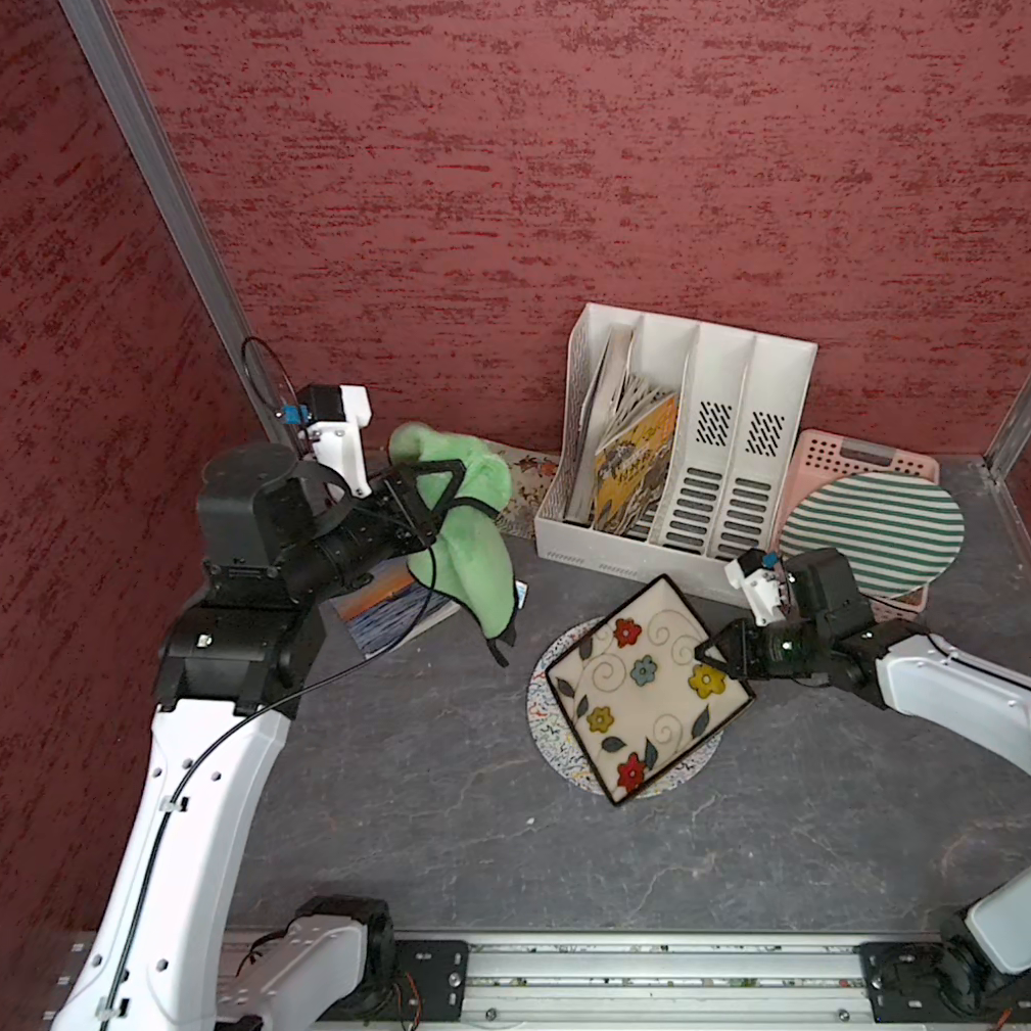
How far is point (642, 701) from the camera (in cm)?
90.1
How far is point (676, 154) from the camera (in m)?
0.88
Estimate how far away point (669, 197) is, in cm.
92.2
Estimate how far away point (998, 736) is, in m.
0.55
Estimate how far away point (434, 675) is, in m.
0.98
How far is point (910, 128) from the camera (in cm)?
86.0
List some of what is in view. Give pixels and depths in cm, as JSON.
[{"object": "yellow magazine in organizer", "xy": [627, 470], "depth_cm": 101.1}]
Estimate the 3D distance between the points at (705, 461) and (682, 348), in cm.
22.3
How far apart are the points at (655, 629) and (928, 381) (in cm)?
60.4
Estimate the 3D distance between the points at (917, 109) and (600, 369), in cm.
47.6
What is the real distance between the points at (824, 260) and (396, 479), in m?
0.70
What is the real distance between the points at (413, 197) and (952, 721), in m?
0.84
